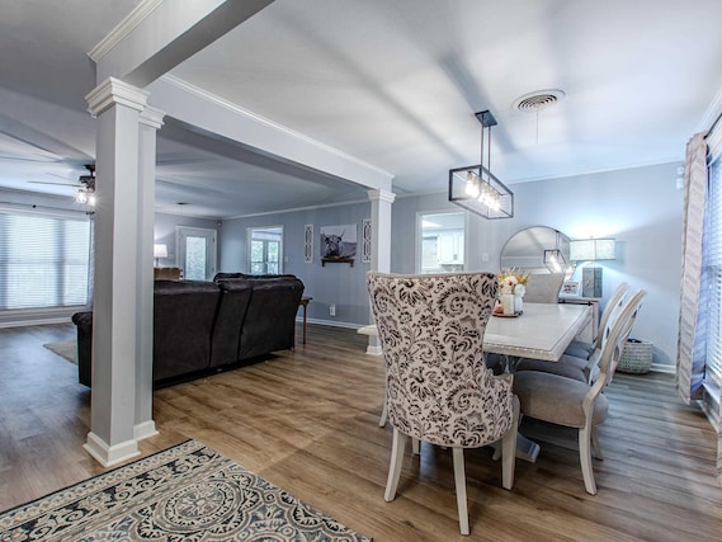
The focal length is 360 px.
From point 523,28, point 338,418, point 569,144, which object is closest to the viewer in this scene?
point 523,28

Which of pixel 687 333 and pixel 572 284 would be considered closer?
pixel 687 333

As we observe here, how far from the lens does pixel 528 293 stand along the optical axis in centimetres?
370

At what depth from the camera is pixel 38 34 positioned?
186 centimetres

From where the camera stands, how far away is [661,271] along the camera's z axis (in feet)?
13.6

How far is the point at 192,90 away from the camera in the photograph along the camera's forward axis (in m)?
2.44

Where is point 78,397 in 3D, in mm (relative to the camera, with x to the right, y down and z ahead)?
(-2301, 1030, 2822)

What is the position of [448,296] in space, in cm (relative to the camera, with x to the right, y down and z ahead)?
(32, 9, 133)

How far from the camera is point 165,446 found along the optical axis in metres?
2.11

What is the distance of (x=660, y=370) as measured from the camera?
413 centimetres

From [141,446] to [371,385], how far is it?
189 cm

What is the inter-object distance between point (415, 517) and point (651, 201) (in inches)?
173

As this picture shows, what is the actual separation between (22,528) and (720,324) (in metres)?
4.39

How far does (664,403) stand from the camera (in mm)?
3097

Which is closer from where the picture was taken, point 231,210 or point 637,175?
point 637,175

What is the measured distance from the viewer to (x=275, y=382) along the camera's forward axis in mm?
3369

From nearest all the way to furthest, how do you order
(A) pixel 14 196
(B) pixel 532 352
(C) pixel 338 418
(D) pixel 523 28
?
(B) pixel 532 352
(D) pixel 523 28
(C) pixel 338 418
(A) pixel 14 196

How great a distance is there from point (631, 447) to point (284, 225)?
258 inches

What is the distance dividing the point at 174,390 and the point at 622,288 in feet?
12.4

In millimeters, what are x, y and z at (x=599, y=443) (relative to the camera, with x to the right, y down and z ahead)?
(1432, 1041, 2242)

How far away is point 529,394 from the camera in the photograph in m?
1.88

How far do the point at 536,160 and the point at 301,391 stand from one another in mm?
3508

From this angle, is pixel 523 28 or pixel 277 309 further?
pixel 277 309
